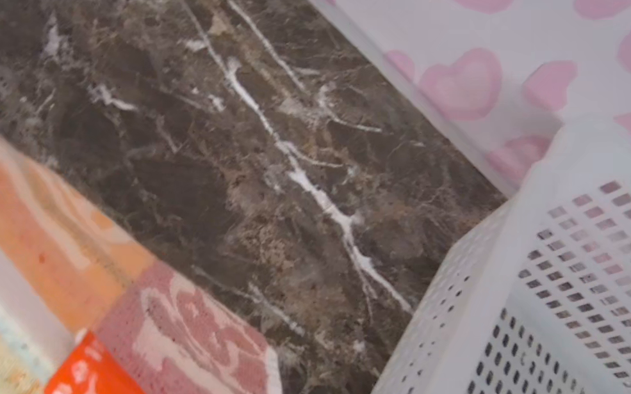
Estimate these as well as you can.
The depth at pixel (605, 182) is 12 inches.
In this image, the depth of pixel (300, 99) is roughly 13 inches.
Seen from the camera, pixel (262, 233) lies at a depth of 11 inches.
Checking pixel (336, 0) against pixel (246, 275), the farther from the camera turns out to be pixel (336, 0).
